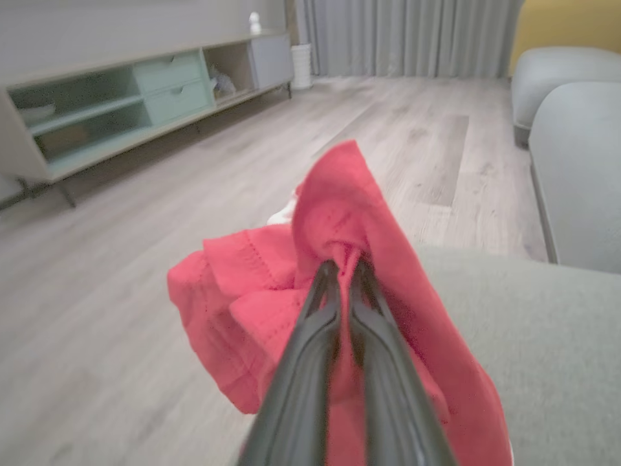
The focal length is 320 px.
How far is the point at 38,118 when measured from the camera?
1406 mm

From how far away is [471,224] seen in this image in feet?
3.338

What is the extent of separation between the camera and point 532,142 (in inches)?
45.71

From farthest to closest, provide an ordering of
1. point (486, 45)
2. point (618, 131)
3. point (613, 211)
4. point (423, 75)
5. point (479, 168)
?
1. point (423, 75)
2. point (486, 45)
3. point (479, 168)
4. point (618, 131)
5. point (613, 211)

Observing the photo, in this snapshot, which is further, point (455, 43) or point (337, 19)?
point (337, 19)

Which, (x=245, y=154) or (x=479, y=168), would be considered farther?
(x=245, y=154)

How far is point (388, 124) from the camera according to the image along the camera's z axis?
1.983 meters

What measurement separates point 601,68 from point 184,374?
2.006 metres

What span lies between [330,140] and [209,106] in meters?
0.778

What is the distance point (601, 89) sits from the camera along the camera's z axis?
0.922 metres

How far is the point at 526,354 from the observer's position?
231 millimetres

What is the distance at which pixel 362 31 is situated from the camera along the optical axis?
327.4cm

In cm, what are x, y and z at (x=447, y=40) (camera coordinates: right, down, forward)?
(133.3, -188.0, 297.2)

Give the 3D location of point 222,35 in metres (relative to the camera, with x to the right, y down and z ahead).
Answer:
(-0.643, -1.453, 2.419)

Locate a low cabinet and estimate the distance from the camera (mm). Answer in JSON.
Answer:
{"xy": [92, 110], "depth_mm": 1443}

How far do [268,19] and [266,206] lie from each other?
2.356m

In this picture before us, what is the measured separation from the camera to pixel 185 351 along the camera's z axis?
2.428ft

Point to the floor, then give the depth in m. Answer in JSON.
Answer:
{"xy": [92, 291], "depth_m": 0.959}

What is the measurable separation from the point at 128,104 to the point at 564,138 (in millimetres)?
1906
